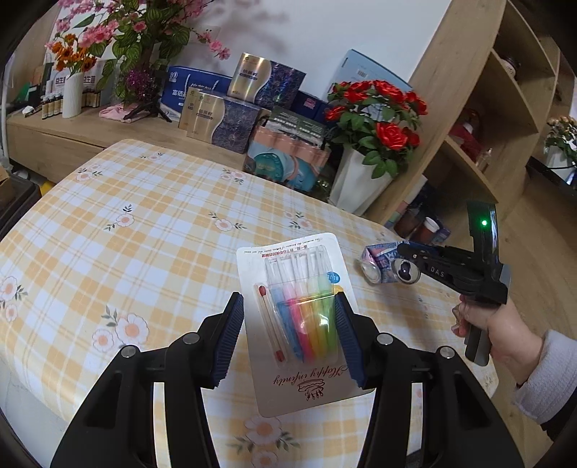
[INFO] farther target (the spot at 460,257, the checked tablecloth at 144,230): the checked tablecloth at 144,230
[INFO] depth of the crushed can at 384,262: 13.8 inches
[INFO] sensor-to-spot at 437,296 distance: 19.8 inches
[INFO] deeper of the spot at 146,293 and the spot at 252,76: the spot at 252,76
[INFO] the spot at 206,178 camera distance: 17.6 inches
